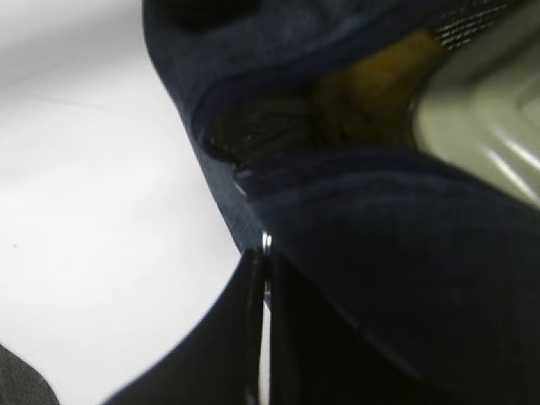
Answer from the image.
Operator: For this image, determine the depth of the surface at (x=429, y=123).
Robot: 11.5 cm
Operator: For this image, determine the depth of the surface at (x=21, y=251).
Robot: 21.8 cm
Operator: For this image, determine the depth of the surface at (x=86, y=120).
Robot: 25.6 cm
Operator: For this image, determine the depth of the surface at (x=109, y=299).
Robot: 20.4 cm
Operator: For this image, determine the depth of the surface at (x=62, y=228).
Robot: 22.3 cm
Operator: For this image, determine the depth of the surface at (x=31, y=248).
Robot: 21.8 cm
